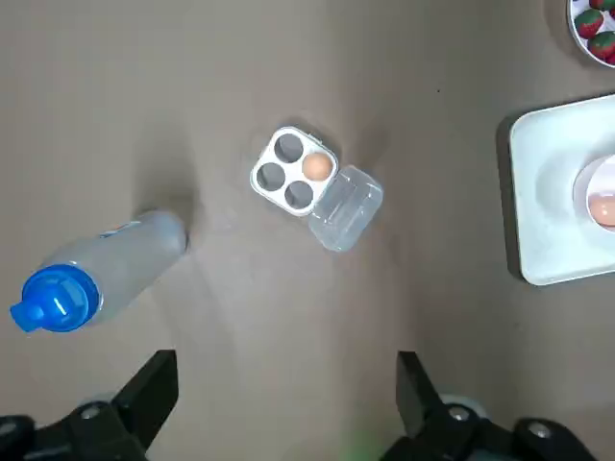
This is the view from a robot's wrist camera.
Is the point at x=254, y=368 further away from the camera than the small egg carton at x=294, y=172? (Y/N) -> Y
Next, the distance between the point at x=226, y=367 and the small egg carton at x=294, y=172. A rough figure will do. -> 0.35 meters
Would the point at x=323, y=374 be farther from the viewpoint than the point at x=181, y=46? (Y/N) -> Y
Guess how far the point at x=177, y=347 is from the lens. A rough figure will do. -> 0.61 meters
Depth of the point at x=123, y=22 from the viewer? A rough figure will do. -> 0.51 meters
